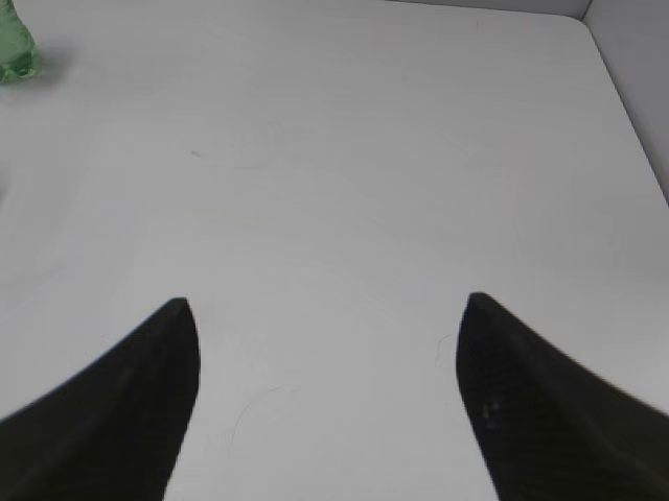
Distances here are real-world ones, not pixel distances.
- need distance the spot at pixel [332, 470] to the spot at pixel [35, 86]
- 441 millimeters
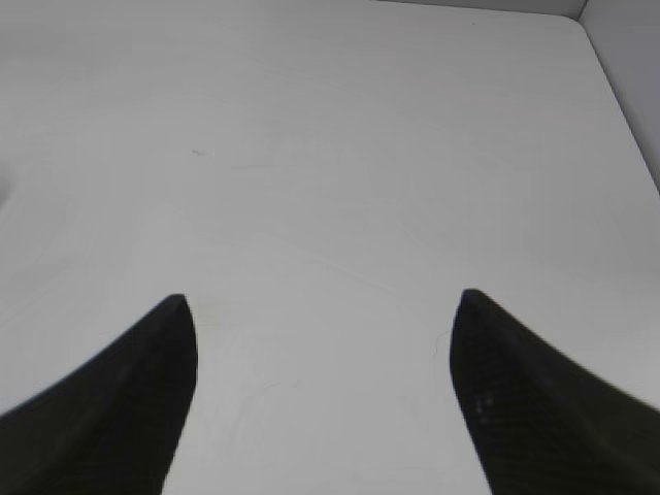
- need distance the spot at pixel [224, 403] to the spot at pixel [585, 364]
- 236 millimeters
